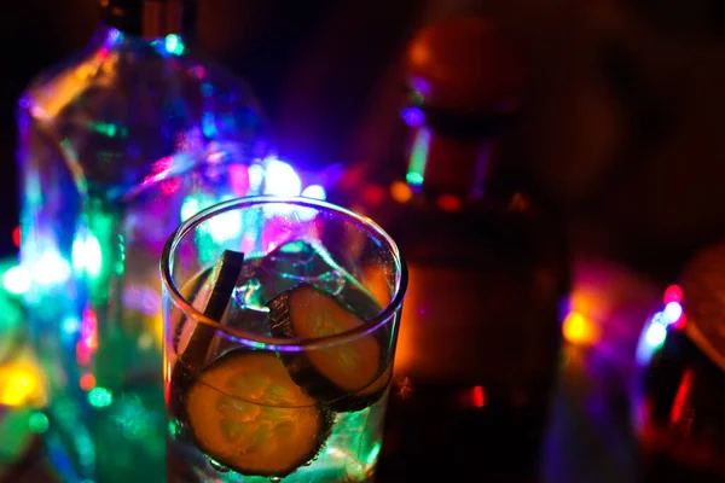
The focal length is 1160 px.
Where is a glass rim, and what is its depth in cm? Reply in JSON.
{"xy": [267, 338], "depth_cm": 33.6}
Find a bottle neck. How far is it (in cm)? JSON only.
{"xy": [454, 153], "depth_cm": 47.7}
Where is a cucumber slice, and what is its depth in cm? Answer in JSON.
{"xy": [201, 330], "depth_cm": 34.3}
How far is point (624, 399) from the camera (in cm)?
54.5
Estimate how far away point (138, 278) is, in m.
0.467
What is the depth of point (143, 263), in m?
0.464
